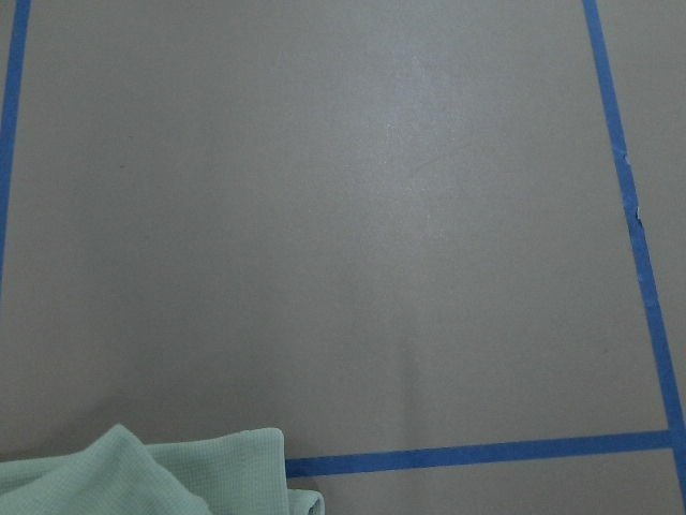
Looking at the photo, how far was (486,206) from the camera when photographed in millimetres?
316

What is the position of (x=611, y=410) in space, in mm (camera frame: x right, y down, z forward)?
(155, 90, 288)

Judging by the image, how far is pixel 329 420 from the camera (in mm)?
281

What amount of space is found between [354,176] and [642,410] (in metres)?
0.221

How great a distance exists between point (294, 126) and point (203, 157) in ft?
0.204

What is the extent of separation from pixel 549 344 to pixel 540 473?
7.2cm

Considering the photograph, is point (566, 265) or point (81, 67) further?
point (81, 67)

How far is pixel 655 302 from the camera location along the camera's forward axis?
0.304 meters

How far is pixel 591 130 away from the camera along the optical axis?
1.084 ft

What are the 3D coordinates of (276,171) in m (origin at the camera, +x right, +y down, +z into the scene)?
(-0.044, -0.054, 0.317)

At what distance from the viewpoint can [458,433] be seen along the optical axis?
0.924ft

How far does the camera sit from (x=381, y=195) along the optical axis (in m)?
0.315

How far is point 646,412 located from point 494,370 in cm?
9.1

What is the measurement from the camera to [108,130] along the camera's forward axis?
32.0 cm

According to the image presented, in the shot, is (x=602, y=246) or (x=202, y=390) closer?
(x=202, y=390)

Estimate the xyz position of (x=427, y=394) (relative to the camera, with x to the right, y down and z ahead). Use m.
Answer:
(0.048, 0.080, 0.286)

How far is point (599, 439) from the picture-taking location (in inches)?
11.15

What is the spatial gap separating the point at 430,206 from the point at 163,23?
0.223m

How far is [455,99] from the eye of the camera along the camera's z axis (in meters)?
0.333

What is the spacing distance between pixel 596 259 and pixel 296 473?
221 millimetres

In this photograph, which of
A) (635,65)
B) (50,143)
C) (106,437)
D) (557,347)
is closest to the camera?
(106,437)

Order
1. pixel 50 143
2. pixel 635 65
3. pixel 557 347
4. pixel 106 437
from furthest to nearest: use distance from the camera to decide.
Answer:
pixel 635 65
pixel 50 143
pixel 557 347
pixel 106 437

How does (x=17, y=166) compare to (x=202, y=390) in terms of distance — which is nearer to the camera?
(x=202, y=390)
